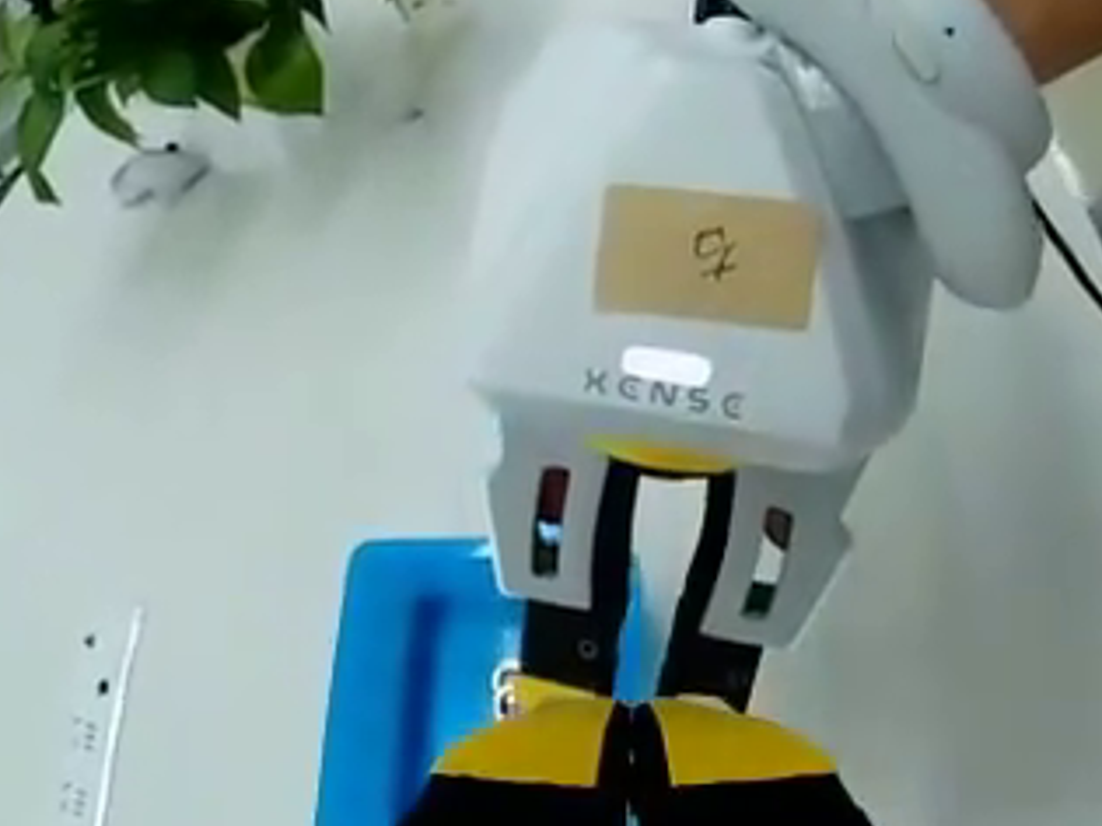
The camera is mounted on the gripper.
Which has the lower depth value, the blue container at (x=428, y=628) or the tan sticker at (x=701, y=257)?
From the camera's viewpoint, the closer of the blue container at (x=428, y=628) and the tan sticker at (x=701, y=257) is the tan sticker.
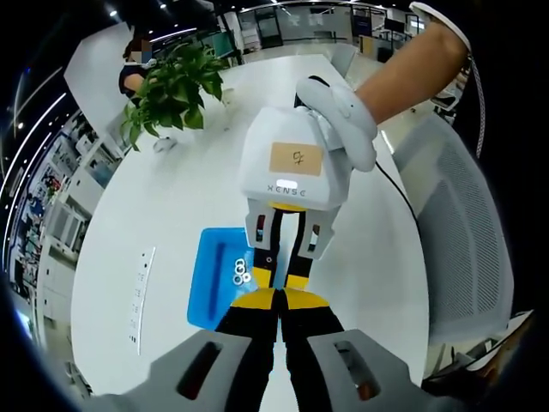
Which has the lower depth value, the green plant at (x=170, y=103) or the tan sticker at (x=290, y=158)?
From the camera's viewpoint, the closer of the green plant at (x=170, y=103) and the tan sticker at (x=290, y=158) is the tan sticker.
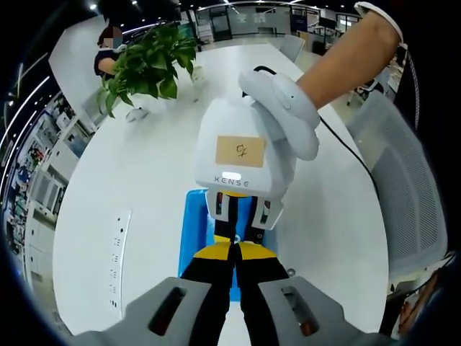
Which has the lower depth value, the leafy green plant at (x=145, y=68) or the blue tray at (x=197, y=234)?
From the camera's viewpoint, the closer of the leafy green plant at (x=145, y=68) and the blue tray at (x=197, y=234) is the blue tray.
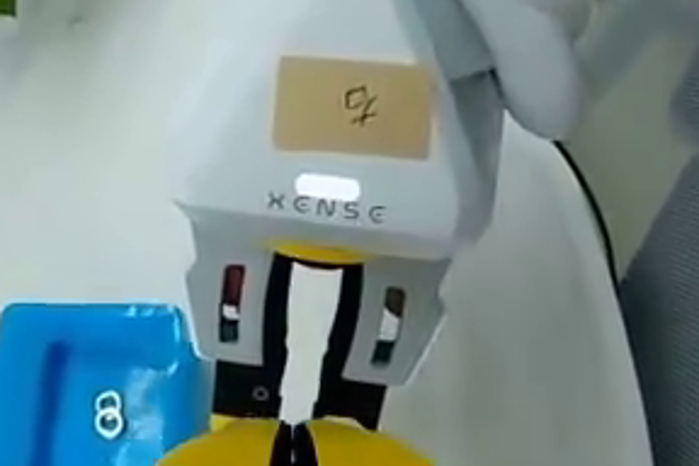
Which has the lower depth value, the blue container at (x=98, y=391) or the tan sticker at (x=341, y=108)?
From the camera's viewpoint, the closer of the blue container at (x=98, y=391) and the tan sticker at (x=341, y=108) is the tan sticker.
